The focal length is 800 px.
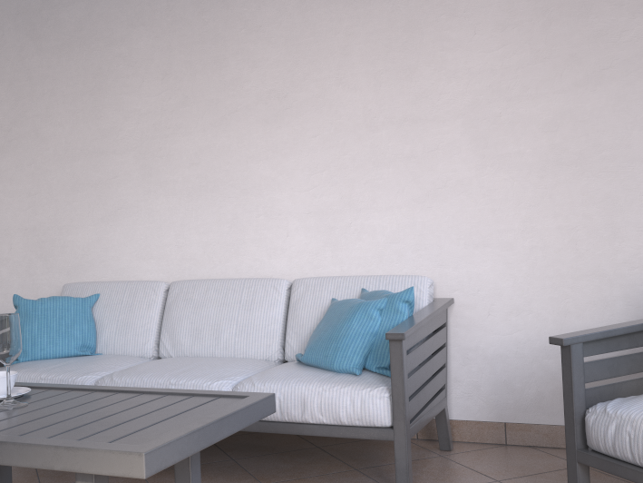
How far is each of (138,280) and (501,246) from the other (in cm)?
181

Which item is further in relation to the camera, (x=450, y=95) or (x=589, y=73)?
(x=450, y=95)

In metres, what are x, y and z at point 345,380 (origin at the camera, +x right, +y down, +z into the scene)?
(0.09, 0.53, 3.06)

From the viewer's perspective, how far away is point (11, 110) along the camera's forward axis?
15.1 ft

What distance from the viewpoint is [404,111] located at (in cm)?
372

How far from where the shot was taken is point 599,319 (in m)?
3.43

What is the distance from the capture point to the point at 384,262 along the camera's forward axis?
3776 mm

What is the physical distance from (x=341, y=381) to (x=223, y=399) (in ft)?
2.33

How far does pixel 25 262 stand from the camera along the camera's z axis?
4578mm

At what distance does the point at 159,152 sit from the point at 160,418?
2.25 meters

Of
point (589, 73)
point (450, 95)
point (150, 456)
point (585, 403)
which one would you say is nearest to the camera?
point (150, 456)

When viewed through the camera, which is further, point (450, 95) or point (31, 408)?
point (450, 95)

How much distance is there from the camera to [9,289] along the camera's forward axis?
4625 mm

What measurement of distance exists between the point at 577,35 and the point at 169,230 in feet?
7.21

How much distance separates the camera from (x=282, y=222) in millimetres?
3967

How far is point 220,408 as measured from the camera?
2333 millimetres

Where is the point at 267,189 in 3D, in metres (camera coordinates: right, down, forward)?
(-0.27, -0.26, 3.99)

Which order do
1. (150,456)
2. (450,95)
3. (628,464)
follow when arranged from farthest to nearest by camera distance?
(450,95) → (628,464) → (150,456)

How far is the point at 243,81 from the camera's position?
159 inches

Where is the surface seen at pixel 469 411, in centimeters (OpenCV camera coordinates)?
(66, 76, 365)

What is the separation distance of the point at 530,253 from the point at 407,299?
2.23ft

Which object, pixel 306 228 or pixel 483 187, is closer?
pixel 483 187

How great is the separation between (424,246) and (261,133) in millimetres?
998
